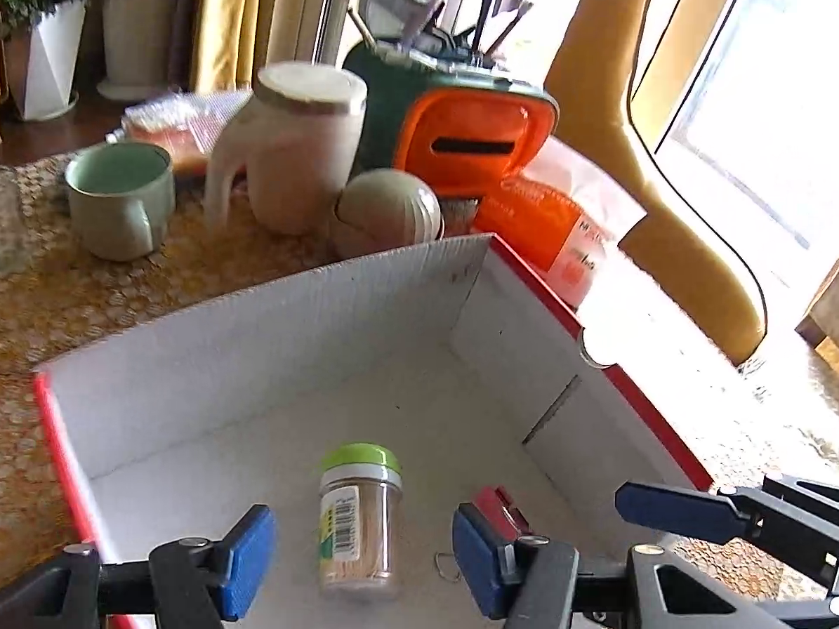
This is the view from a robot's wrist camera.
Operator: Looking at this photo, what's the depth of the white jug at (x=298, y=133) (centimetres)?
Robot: ~35.2 cm
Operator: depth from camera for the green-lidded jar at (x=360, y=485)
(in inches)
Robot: ~10.6 in
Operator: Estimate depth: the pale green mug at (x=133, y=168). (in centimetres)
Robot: ~36.9 cm
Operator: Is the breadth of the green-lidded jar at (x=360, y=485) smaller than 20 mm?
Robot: no
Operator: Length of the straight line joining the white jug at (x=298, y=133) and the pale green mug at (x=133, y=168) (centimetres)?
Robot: ~13.9 cm
